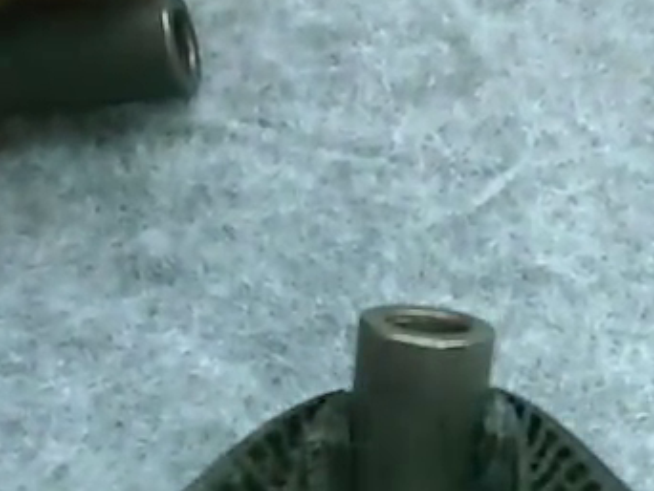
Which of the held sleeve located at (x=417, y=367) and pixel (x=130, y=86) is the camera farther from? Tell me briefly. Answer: pixel (x=130, y=86)
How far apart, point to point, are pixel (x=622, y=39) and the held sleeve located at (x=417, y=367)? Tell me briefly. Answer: About 0.083 m apart.
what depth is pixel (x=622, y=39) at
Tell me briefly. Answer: Depth: 0.154 m.
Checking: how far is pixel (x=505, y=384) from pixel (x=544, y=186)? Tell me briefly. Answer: I'd say 0.036 m.
